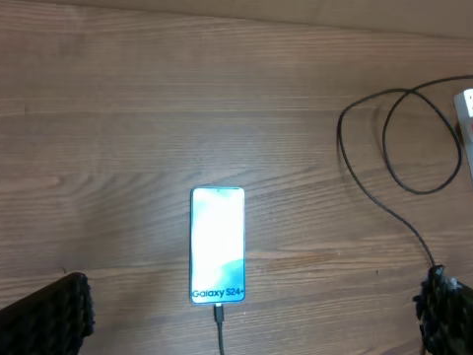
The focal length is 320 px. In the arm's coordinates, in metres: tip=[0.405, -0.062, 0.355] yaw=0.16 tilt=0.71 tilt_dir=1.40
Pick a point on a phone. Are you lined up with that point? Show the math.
Phone: pixel (218, 202)
Going straight down, the gripper lands at: (173, 255)
Gap right in the picture ≈ 0.058 m
Gap up in the picture ≈ 0.074 m
Picture right, in the arm's axes = (cos(yaw), sin(yaw)) = (cos(0.16), sin(0.16)) = (0.987, 0.159)
Picture up, in the arm's axes = (-sin(yaw), cos(yaw)) = (-0.159, 0.987)
Move = gap right × picture right + gap up × picture up = 0.058 × (0.987, 0.159) + 0.074 × (-0.159, 0.987) = (0.045, 0.082) m
New position = tip + move = (0.405, -0.062) + (0.045, 0.082) = (0.450, 0.020) m
Distance to move = √(0.045² + 0.082²) = 0.094 m
Lined up (within 0.02 m)? 0.094 ≥ 0.02, so no
